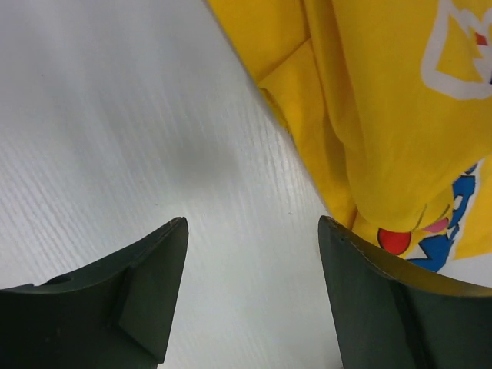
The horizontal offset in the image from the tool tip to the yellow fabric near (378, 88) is 0.06 metres right.
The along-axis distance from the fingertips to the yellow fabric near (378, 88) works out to 0.05 metres.
